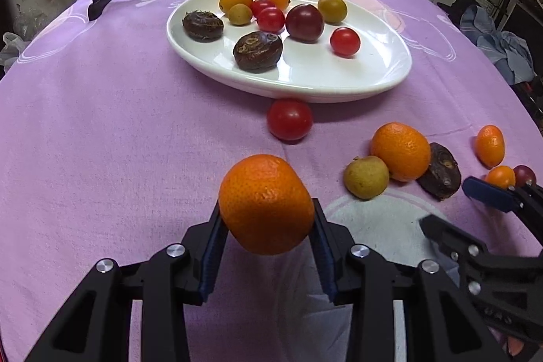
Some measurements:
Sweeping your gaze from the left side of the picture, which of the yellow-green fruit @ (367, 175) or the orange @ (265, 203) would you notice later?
the yellow-green fruit
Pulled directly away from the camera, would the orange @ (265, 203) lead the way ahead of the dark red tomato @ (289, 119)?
no
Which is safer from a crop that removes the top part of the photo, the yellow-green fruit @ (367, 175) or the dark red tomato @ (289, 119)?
the yellow-green fruit
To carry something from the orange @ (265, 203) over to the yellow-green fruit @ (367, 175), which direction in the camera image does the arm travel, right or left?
right
